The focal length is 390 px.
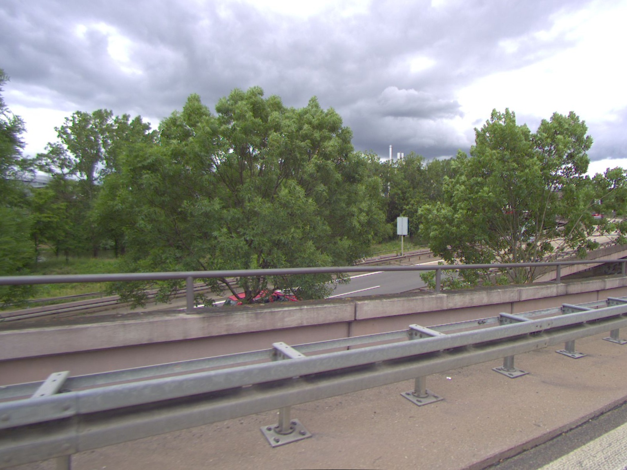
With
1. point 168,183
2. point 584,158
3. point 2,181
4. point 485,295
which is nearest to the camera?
point 485,295

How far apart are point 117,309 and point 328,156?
1694 cm

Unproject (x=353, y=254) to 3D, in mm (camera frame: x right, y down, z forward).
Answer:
(1223, 566, 11643)

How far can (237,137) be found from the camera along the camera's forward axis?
8993 mm

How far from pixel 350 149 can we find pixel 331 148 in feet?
4.50

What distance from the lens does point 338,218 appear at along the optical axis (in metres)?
10.6

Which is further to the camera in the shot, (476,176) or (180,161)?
(476,176)

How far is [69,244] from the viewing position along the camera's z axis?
50.4 m

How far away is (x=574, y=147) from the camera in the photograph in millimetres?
12291

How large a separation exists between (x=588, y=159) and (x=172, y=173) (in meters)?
13.2

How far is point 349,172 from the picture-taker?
10.2 m

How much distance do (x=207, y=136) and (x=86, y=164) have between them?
6166 centimetres

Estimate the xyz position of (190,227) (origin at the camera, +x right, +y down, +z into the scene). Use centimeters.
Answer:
(-346, -20, 1126)

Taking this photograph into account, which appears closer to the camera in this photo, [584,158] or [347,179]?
[347,179]

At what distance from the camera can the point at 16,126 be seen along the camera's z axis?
26.7 ft

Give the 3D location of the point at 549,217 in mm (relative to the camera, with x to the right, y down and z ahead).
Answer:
(8314, -584, 13016)

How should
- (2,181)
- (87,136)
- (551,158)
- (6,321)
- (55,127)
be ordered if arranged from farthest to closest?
1. (55,127)
2. (87,136)
3. (6,321)
4. (551,158)
5. (2,181)

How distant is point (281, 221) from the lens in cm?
841

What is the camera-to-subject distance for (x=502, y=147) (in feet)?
38.2

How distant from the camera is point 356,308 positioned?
19.5 m

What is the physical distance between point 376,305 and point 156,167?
12.9 m

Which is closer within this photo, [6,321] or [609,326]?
[609,326]

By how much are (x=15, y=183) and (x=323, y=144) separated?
6223 millimetres
